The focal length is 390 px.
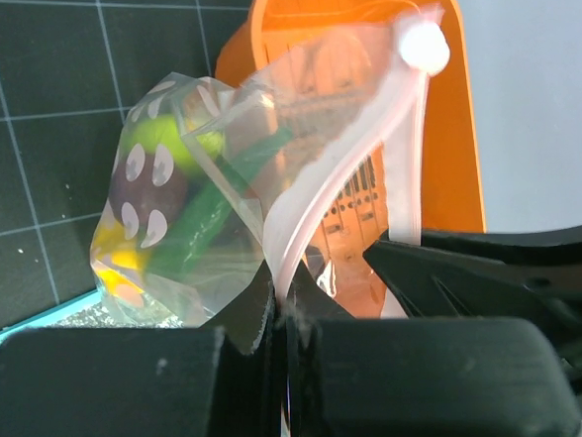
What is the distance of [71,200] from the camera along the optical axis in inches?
15.96

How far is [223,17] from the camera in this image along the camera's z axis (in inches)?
18.47

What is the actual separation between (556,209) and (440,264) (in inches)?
24.52

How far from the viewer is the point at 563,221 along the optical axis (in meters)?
0.656

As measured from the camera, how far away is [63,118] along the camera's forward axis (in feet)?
1.299

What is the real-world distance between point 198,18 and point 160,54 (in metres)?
0.065

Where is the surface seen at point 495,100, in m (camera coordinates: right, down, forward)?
(0.374, -0.216, 0.702)

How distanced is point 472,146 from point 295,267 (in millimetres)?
442

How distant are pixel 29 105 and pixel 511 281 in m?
0.436

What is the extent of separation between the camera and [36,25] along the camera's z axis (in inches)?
14.86

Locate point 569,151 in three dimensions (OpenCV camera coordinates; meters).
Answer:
(0.452, -0.109, 0.620)

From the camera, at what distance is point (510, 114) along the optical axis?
68.6 cm

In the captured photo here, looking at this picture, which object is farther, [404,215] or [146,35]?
[146,35]

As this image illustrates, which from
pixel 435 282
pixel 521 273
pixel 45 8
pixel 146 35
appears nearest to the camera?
pixel 521 273

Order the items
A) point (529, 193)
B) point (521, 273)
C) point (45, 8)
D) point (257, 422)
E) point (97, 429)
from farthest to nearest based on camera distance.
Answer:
1. point (529, 193)
2. point (45, 8)
3. point (521, 273)
4. point (257, 422)
5. point (97, 429)

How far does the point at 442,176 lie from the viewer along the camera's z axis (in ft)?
1.733

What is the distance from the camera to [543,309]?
0.148 meters

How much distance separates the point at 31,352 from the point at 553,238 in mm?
201

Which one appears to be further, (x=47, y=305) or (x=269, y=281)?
(x=47, y=305)

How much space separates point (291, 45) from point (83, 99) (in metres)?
0.255

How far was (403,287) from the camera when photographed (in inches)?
7.64

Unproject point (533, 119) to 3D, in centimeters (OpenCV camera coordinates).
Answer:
(41.5, -16.9, 65.4)

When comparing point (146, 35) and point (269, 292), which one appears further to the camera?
point (146, 35)
